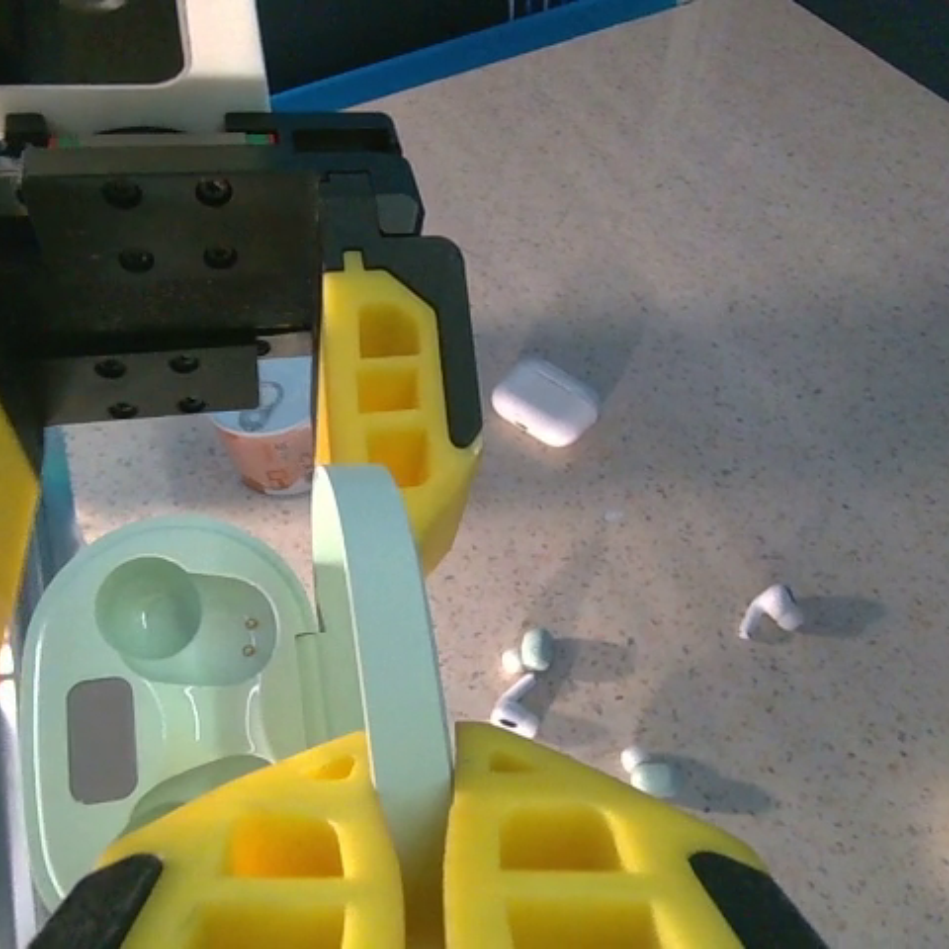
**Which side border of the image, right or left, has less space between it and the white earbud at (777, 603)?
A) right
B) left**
A

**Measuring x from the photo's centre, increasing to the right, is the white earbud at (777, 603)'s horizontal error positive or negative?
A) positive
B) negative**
A

